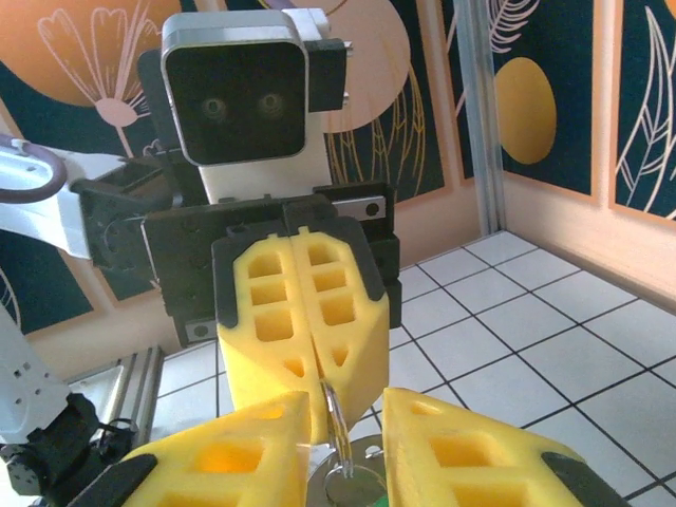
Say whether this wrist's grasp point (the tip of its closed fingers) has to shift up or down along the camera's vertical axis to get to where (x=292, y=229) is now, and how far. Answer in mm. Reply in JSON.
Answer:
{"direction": "up", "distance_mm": 44}

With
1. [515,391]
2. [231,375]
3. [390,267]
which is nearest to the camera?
[231,375]

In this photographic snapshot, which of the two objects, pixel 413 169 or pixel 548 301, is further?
pixel 413 169

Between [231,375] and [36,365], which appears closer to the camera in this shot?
[231,375]

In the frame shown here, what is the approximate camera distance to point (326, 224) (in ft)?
0.490

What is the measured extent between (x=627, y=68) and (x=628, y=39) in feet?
0.104

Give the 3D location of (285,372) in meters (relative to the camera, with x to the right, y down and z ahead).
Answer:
(-0.013, 0.030, 0.108)

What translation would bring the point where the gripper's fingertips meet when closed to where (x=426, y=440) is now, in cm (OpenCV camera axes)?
(1.2, -0.5, -2.5)

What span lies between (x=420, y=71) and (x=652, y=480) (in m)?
0.666

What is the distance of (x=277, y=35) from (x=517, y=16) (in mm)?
678

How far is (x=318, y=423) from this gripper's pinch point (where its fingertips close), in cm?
1.6

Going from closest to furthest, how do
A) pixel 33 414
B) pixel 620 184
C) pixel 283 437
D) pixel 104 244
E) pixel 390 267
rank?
pixel 283 437, pixel 390 267, pixel 104 244, pixel 33 414, pixel 620 184

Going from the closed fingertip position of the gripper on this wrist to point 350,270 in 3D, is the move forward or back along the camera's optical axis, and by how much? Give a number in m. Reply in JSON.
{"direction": "forward", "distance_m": 0.040}

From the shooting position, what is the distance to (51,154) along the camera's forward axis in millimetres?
272

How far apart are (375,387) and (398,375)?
46.3 centimetres

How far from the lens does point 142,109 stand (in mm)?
647

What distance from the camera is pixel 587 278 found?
0.640 meters

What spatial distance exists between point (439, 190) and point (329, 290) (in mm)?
757

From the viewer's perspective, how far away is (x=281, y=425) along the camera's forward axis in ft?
0.241

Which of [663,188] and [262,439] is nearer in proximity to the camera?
[262,439]

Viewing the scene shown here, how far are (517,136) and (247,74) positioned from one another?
0.734 m

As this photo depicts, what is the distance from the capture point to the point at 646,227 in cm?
55.4

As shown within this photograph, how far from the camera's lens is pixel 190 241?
0.513 ft

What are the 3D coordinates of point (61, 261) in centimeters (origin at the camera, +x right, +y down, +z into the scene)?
(-46.4, 0.6, 69.5)

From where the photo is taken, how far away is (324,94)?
0.145 meters

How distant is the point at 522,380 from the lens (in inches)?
19.76

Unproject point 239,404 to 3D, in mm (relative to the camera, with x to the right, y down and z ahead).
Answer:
(-28, 42, 120)
